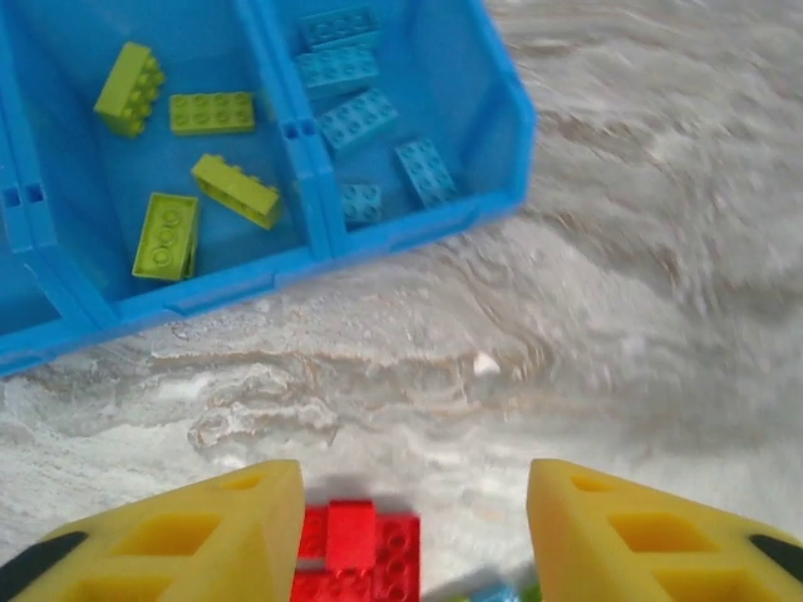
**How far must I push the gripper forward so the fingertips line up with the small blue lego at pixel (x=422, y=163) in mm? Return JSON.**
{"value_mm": 342}

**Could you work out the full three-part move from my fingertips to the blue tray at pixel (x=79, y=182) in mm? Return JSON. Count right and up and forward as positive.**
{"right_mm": -220, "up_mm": 4, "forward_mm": 251}

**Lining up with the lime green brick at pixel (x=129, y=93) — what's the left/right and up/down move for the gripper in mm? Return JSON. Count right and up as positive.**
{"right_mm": -215, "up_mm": 55}

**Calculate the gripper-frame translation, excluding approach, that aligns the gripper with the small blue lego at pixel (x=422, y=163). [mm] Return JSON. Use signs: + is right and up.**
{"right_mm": 7, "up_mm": 0}

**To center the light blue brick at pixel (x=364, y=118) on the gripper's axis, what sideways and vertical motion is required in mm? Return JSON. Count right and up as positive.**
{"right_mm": -41, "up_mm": 33}

